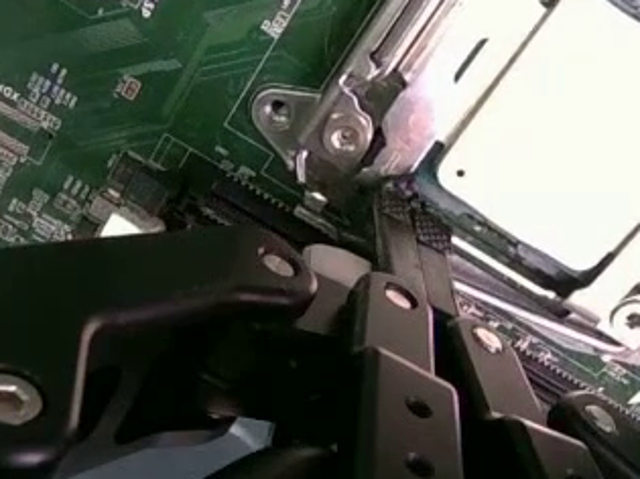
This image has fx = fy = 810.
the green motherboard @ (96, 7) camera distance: 15 centimeters.
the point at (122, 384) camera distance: 10 centimeters.
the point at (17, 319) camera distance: 8 centimeters.
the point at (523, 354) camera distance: 17 centimeters.
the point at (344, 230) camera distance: 16 centimeters.
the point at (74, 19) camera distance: 15 centimeters.
